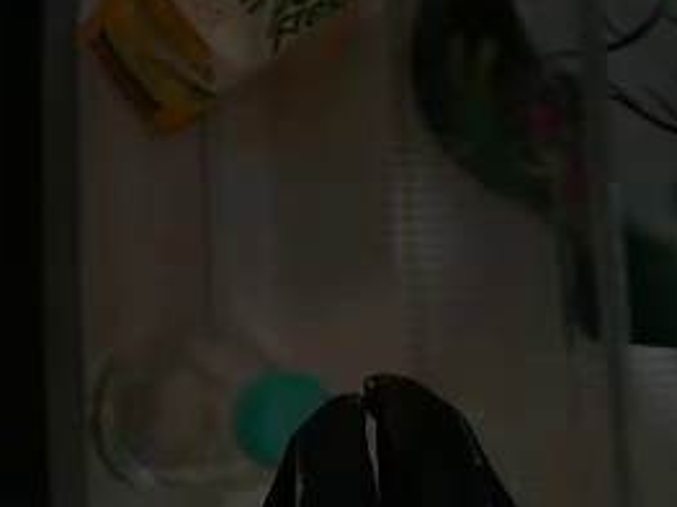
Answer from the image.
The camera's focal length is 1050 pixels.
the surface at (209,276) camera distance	18 inches
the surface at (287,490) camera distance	4 inches
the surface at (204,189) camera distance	19 inches
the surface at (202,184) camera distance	19 inches
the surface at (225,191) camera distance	18 inches
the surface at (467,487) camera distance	3 inches
